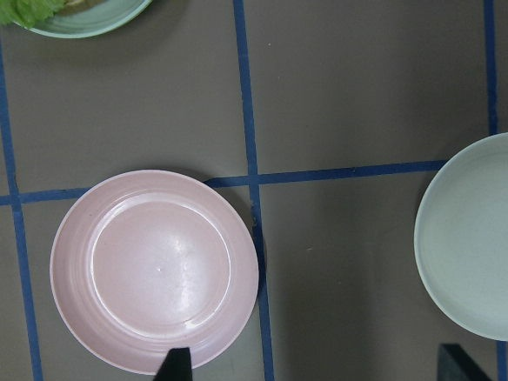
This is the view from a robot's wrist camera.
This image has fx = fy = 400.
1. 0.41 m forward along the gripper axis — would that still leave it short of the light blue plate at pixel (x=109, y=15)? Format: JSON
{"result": false}
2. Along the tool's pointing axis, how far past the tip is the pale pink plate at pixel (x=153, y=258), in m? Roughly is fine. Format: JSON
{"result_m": 0.25}
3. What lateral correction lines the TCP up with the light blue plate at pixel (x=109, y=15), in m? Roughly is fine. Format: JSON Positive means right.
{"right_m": -0.18}
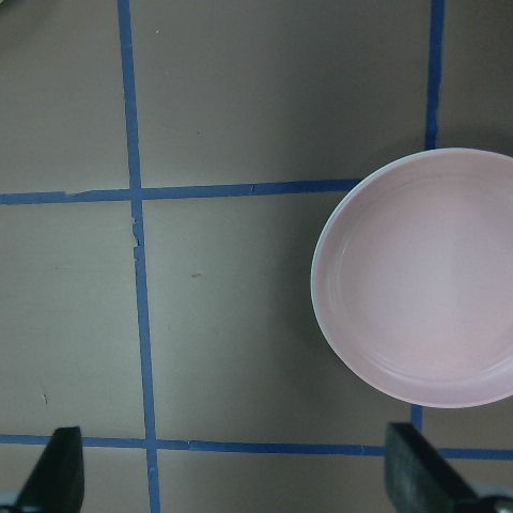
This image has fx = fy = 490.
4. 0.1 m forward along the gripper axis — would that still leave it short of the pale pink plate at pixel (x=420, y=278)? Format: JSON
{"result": true}
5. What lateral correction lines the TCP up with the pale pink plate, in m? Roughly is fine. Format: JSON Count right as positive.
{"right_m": 0.18}
